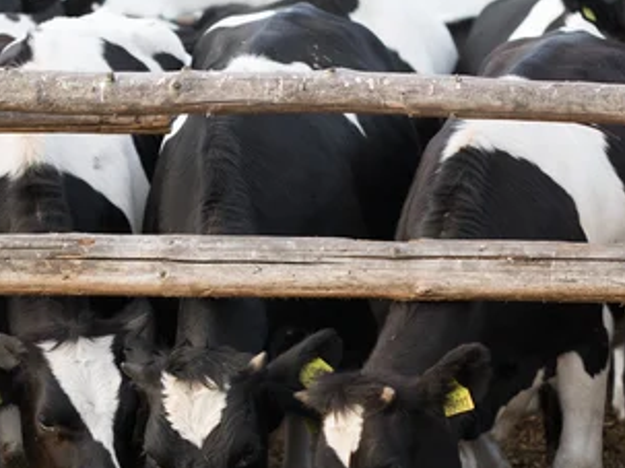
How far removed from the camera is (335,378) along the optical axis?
575cm

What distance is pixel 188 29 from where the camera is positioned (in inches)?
425

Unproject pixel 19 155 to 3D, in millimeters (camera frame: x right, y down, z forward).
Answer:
(-1139, -305, 6885)

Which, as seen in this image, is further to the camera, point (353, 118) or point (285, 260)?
point (353, 118)

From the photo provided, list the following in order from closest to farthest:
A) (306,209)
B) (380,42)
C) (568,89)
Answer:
(568,89) → (306,209) → (380,42)

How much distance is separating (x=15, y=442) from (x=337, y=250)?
2.13 metres

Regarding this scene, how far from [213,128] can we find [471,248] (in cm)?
143

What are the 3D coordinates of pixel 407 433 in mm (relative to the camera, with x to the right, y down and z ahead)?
(304, 641, 5688)

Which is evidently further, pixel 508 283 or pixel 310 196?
pixel 310 196

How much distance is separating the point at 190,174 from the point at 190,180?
0.10ft

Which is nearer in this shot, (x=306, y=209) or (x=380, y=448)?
(x=380, y=448)

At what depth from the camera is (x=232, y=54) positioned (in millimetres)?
7546

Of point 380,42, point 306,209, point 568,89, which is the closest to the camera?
point 568,89

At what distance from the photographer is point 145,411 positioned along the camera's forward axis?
20.7 ft

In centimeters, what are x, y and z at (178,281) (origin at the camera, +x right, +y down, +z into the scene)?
(-43, 15, 569)

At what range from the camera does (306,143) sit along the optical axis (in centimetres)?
705

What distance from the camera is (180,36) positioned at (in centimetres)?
1021

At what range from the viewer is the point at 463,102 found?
5.55m

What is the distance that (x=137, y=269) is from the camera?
5.69 meters

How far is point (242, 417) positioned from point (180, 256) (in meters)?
0.59

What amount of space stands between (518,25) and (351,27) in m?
1.82

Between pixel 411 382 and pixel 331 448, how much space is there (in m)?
0.35

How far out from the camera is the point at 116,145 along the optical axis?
24.4ft
